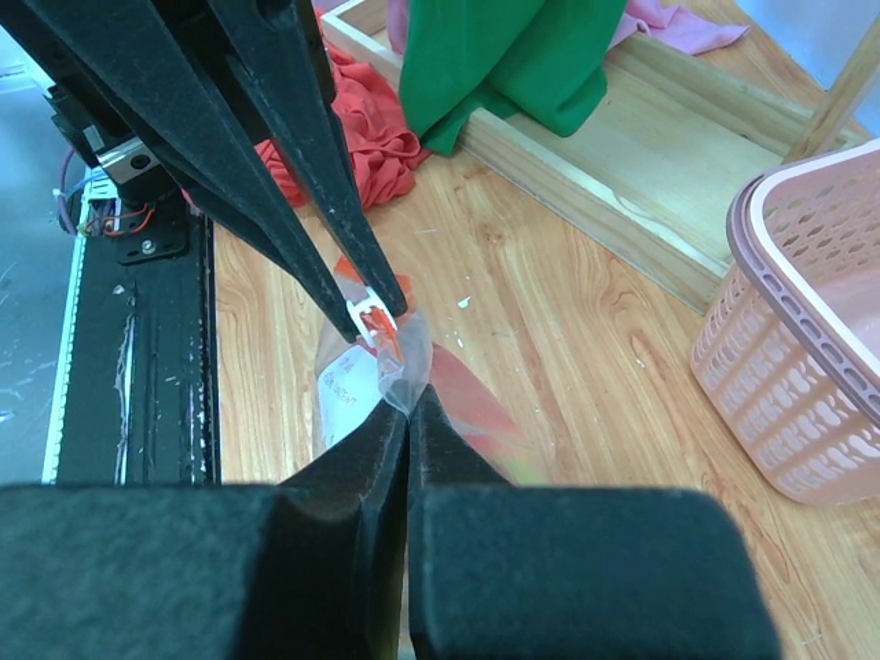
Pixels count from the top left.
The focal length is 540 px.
The fingertips would come level with the red cloth at column 387, row 151 after a forward move of forty centimetres.
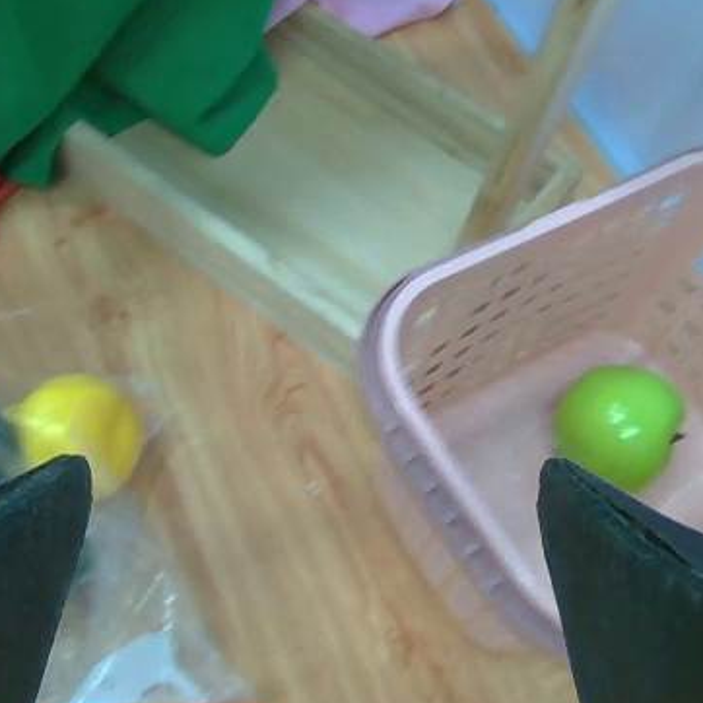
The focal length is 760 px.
The fingertips would come level with the green apple at column 618, row 420 after a forward move of nineteen centimetres.
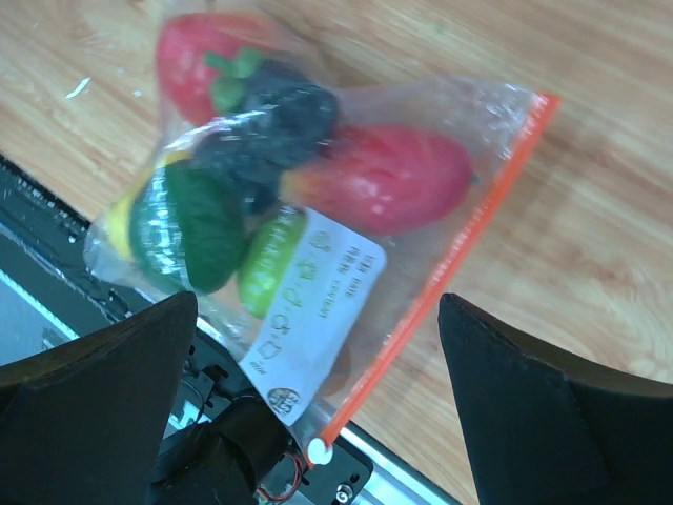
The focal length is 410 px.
The fingertips would come level with the white handwritten label at column 334, row 267 after a forward move of six centimetres.
